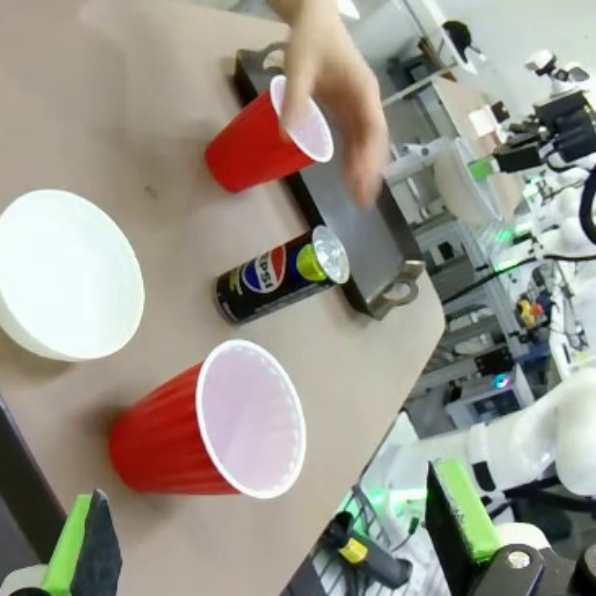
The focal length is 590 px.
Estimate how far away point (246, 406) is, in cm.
38.9
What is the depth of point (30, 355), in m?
0.363
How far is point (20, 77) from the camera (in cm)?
44.5
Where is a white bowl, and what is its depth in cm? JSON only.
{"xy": [64, 285], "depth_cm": 34.7}
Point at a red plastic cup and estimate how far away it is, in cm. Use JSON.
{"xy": [191, 429], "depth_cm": 32.3}
